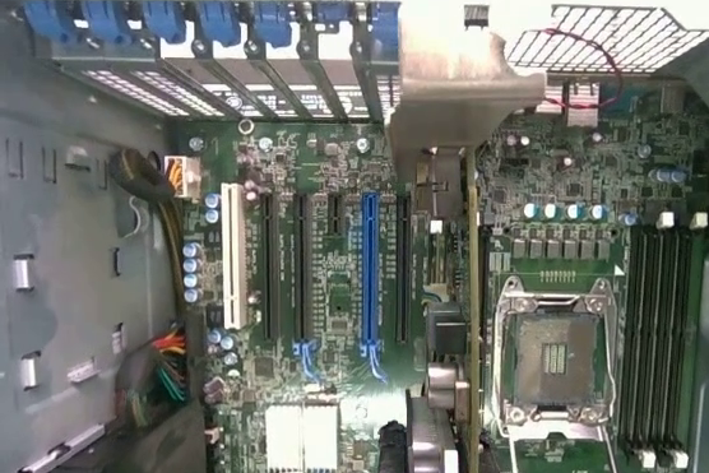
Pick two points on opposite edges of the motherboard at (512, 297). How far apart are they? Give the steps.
Actual size: about 31.5 cm
Opposite edges: (187, 292), (697, 300)
Size in pixels = sqrt((697 - 187)^2 + (300 - 292)^2) = 510 px
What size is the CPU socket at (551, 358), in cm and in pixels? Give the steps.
Actual size: about 8.7 cm
Opposite edges: (549, 435), (553, 293)
Size in pixels = sqrt((553 - 549)^2 + (435 - 293)^2) = 142 px
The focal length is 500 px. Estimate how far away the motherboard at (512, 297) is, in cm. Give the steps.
Distance = focal length * actual size / size in pixels = 500 * 31.5 / 510 = 30.9 cm
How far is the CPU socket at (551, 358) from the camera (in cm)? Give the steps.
Distance = focal length * actual size / size in pixels = 500 * 8.7 / 142 = 30.6 cm
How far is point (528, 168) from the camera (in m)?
0.303
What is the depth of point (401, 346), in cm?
31.3
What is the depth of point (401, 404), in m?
0.318
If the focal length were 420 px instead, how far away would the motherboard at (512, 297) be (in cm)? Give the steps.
Distance = focal length * actual size / size in pixels = 420 * 31.5 / 510 = 25.9 cm
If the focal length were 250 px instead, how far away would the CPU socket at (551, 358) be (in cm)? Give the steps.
Distance = focal length * actual size / size in pixels = 250 * 8.7 / 142 = 15.3 cm
